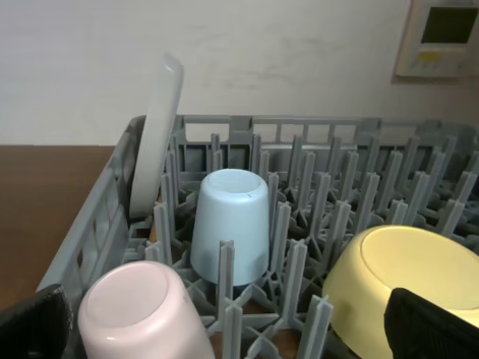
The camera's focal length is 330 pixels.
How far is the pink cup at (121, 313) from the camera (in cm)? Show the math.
Real span ~ 6.3 cm
Endpoints: (78, 313), (197, 313)
Span in pixels = 197 - 78 = 119 px
Distance = focal length * real span / span in pixels = 330 * 6.3 / 119 = 17.5 cm
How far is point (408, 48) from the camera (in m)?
0.565
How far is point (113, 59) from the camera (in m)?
0.557
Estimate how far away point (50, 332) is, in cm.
8.5
